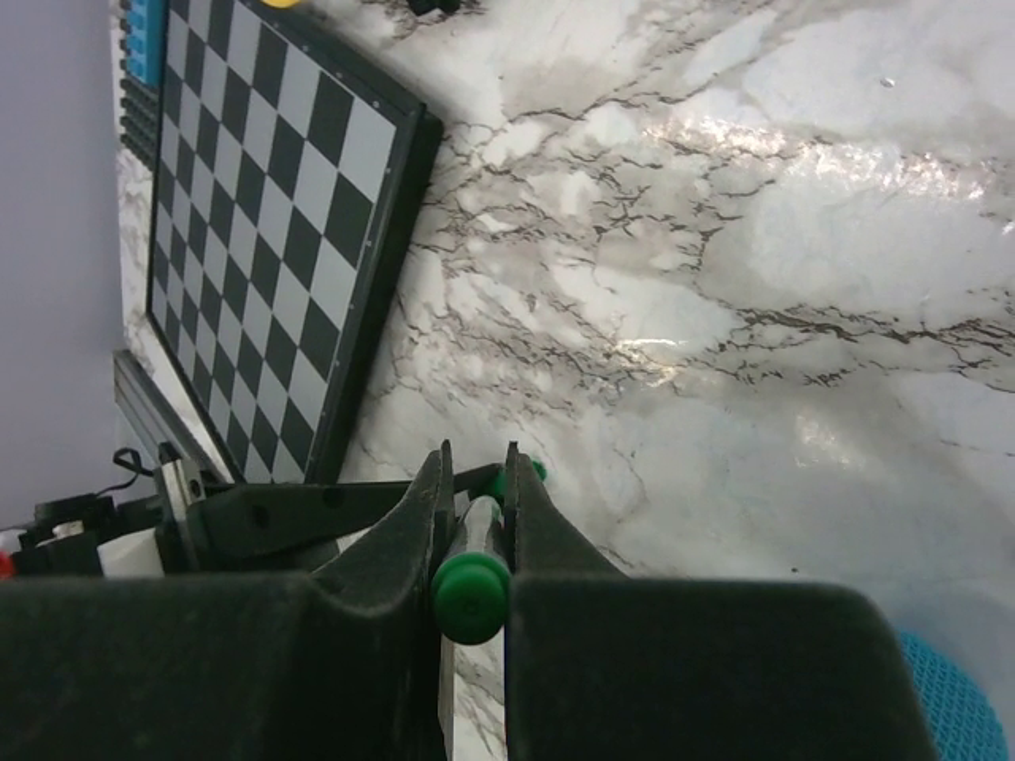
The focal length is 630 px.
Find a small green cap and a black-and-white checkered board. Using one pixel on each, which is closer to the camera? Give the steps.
Small green cap: pixel (470, 582), depth ≈ 7.6 cm
Black-and-white checkered board: pixel (297, 159), depth ≈ 32.7 cm
Compare the depths: 7.6 < 32.7
Closer: small green cap
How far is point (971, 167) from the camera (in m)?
0.144
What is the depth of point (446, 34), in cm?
26.4
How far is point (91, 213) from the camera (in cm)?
67.7
